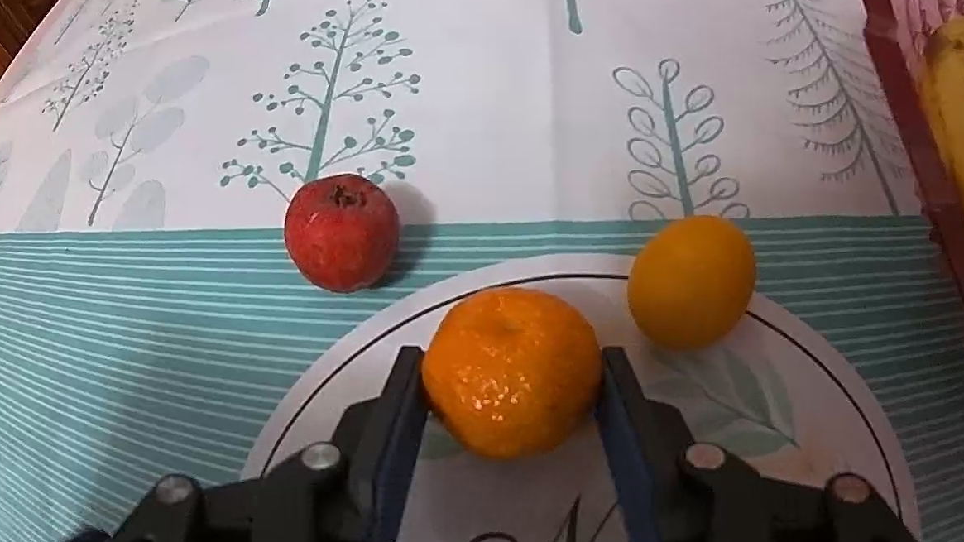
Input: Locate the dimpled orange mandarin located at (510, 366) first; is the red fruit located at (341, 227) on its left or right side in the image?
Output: left
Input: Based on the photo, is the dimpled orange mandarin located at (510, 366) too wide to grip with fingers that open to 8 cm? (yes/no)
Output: no
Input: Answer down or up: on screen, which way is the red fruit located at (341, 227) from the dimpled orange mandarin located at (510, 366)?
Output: up
